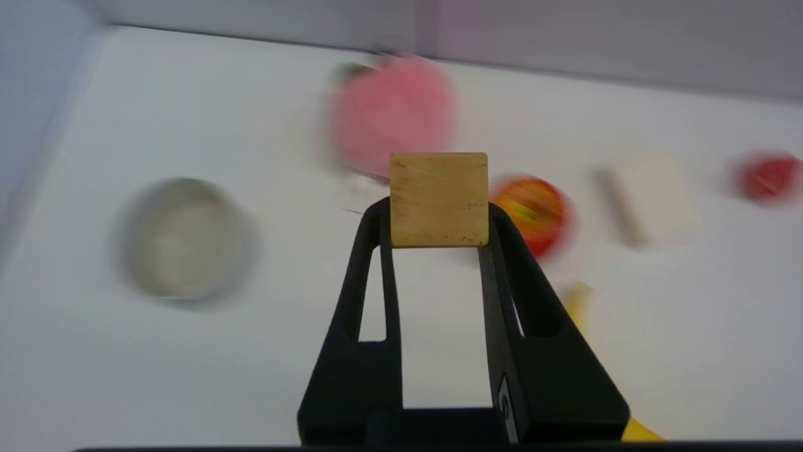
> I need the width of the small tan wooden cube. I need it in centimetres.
2.7 cm.
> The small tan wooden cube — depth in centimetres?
11.3 cm.
